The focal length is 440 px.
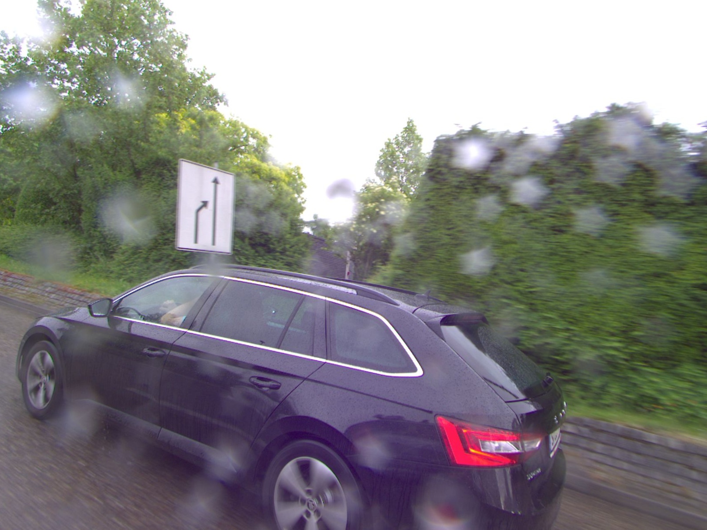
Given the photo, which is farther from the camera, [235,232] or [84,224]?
[84,224]

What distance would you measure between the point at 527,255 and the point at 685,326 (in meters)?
1.83

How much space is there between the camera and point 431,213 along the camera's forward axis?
21.3ft

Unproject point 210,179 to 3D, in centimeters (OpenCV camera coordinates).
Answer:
(-276, -159, 849)

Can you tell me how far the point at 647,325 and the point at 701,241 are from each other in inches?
45.5

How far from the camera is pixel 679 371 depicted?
493 centimetres

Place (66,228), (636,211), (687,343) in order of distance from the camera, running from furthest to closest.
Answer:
(66,228) → (636,211) → (687,343)

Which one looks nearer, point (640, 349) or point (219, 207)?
point (640, 349)

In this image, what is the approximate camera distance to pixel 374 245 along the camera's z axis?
15.0 metres

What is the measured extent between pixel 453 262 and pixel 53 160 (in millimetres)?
13238

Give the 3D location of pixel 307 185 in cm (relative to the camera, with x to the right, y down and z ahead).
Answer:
(-227, -376, 2159)

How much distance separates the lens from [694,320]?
4797 mm

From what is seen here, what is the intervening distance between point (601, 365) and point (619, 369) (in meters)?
0.22

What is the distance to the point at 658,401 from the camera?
476cm

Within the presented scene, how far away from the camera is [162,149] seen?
11756 millimetres

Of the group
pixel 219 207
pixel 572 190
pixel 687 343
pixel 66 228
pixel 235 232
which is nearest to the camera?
pixel 687 343

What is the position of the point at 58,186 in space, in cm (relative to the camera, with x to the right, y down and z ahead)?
(-844, -215, 1261)

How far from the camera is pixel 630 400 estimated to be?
16.1 ft

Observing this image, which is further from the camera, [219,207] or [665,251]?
[219,207]

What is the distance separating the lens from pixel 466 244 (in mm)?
5986

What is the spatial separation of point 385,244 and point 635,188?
30.8ft

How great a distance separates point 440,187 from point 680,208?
3.00 meters

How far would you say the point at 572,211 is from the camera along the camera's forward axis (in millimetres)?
5697
